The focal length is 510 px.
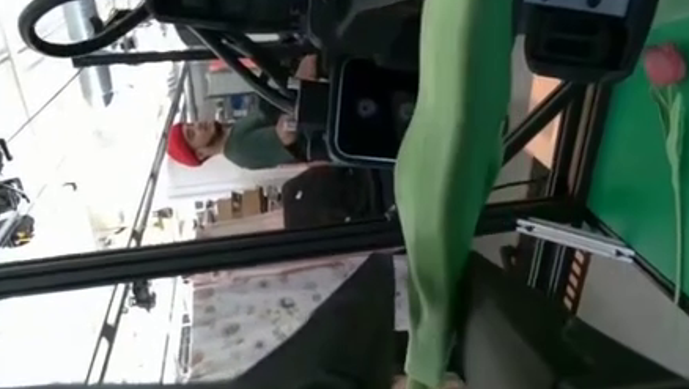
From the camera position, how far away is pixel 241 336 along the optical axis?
9.852ft

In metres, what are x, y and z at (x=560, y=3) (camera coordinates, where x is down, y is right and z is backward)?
(-0.071, 0.080, -0.183)

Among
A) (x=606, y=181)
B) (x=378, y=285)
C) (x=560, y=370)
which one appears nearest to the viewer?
(x=560, y=370)

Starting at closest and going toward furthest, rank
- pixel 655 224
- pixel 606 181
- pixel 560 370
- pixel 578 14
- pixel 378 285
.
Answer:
1. pixel 560 370
2. pixel 378 285
3. pixel 578 14
4. pixel 655 224
5. pixel 606 181

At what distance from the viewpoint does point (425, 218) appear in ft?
0.309

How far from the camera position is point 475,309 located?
3.69 inches

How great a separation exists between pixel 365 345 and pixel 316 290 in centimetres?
328.4

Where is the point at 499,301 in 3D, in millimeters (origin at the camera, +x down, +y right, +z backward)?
(17, 25, -82)

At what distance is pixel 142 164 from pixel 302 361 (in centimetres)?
478.5

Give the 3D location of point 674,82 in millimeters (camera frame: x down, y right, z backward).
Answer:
(-118, 348, -513)

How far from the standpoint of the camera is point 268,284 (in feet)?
11.059

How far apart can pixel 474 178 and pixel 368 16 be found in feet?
0.317

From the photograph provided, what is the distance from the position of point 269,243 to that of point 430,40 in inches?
23.51

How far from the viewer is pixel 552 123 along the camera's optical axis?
2.477 ft

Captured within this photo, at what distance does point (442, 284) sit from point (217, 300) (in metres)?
3.331

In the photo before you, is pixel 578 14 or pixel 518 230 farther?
pixel 518 230

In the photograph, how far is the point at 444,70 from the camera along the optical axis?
8.8 cm

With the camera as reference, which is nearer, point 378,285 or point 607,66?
point 378,285

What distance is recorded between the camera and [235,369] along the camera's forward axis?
2812mm

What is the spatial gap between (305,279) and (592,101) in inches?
113.04

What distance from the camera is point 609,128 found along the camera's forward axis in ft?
2.116

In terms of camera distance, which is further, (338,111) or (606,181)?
(606,181)

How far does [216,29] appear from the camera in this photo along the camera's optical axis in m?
0.185
